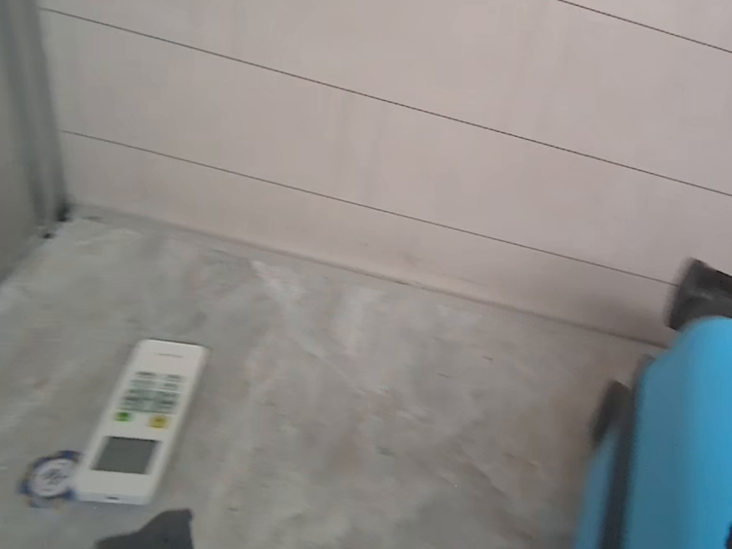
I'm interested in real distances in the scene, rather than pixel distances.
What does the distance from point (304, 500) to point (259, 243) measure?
1.013 feet

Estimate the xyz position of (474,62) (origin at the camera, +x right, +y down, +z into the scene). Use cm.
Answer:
(10.8, -19.7, 53.4)

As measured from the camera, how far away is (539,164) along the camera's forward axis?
0.583 meters

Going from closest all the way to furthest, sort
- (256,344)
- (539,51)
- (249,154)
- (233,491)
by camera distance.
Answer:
1. (233,491)
2. (539,51)
3. (256,344)
4. (249,154)

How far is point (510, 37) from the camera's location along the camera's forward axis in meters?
0.512

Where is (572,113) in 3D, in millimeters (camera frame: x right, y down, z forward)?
(213, -154, 543)

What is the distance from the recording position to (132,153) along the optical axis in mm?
672

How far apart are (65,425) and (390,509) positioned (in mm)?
259

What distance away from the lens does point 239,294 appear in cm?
61.2

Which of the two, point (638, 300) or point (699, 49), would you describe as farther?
point (638, 300)

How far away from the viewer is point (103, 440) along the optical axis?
0.483m

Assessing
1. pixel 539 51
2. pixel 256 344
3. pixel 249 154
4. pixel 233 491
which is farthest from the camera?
pixel 249 154

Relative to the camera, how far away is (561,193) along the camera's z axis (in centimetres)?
59.7

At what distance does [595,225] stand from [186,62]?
1.545ft

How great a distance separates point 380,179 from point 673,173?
1.064 ft

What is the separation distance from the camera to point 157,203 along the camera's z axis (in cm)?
70.2

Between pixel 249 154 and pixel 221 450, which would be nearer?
pixel 221 450

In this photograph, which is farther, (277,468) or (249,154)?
(249,154)

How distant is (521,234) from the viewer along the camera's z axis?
63.8 centimetres

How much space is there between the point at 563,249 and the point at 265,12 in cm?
40.3

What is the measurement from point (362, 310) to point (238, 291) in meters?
0.128

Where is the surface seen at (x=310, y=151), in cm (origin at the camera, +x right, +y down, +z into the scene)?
(-5.8, -12.8, 62.8)

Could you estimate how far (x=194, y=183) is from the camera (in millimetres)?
681
